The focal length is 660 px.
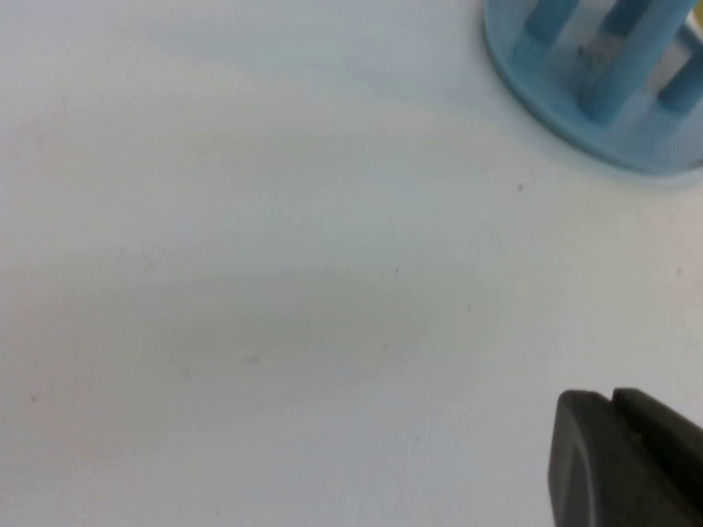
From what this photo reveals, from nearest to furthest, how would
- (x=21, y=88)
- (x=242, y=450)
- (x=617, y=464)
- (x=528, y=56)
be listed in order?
(x=617, y=464) < (x=242, y=450) < (x=21, y=88) < (x=528, y=56)

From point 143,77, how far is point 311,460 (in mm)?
211

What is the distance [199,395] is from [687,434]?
0.195 m

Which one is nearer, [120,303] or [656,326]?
[120,303]

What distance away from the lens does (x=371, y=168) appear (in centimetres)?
34.6

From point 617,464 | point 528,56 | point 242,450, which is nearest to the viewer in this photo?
point 617,464

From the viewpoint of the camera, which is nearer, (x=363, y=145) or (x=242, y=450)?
(x=242, y=450)

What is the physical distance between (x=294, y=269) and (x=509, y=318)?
10.6 centimetres

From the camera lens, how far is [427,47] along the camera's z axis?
41.5 cm

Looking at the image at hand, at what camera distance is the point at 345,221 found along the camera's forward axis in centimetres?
32.3

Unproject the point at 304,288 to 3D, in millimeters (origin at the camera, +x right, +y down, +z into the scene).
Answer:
(-19, 7, 296)

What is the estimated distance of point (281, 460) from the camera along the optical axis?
0.823 ft

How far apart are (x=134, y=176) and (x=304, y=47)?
137 mm

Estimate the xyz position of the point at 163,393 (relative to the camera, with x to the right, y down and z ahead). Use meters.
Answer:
(-0.070, 0.046, 0.254)

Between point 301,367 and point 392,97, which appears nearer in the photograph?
point 301,367

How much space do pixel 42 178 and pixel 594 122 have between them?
1.023ft

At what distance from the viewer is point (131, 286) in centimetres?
27.4

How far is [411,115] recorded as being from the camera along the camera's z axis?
0.377 metres

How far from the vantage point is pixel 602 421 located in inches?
3.82

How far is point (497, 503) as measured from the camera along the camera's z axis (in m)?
0.266

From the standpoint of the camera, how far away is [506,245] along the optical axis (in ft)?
1.129

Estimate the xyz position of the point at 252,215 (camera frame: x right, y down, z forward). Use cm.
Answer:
(-4.5, -2.7, 31.0)

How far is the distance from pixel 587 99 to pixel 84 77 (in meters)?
0.289
